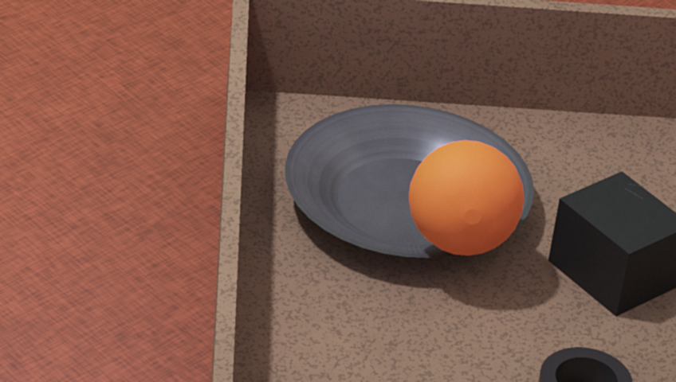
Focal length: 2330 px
> How far is the spot at x=274, y=181 from me, looking through this camera? No need to be exact.
Somewhere near 1.3 meters.
> Estimate the distance between the camera and the block at x=615, y=243. No need to be exact.
I'd estimate 1.2 meters.
> How far apart, point to point, are the plate at x=376, y=171 and the spot at x=323, y=5? No need to be exact.
They're about 0.1 meters apart.
> Camera-to-plate at x=376, y=171 range? No need to be exact.
Roughly 1.3 meters from the viewpoint.
> Tell me how far it is between the spot at x=575, y=200 and the spot at x=396, y=221. No need to be exact.
The distance is about 0.1 meters.
